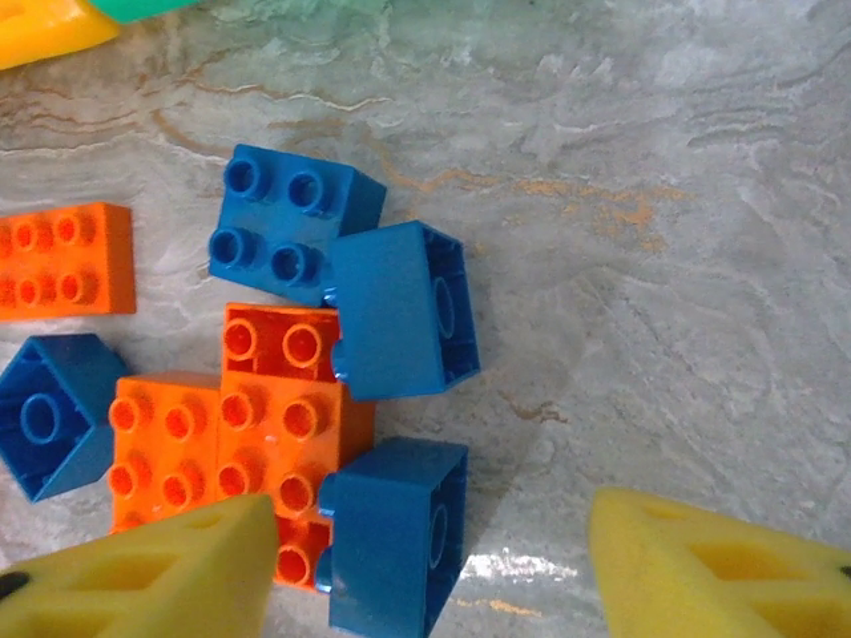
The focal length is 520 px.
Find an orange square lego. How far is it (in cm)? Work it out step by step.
Position in the image: (67, 258)
Opposite edges: (61, 209), (68, 315)
Span in pixels = √((68 - 61)² + (315 - 209)²) = 106 px
True span ≈ 3.0 cm
Distance from the camera = focal length · true span / span in pixels = 520 · 3.0 / 106 = 14.7 cm
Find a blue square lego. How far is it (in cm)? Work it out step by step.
Position in the image: (287, 205)
Opposite edges: (275, 294), (311, 159)
Span in pixels = √((311 - 275)² + (294 - 159)²) = 140 px
True span ≈ 3.1 cm
Distance from the camera = focal length · true span / span in pixels = 520 · 3.1 / 140 = 11.5 cm
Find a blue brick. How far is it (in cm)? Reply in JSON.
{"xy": [388, 572], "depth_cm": 9.7}
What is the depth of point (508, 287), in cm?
12.0
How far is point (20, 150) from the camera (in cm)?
16.5
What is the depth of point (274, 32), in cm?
13.7
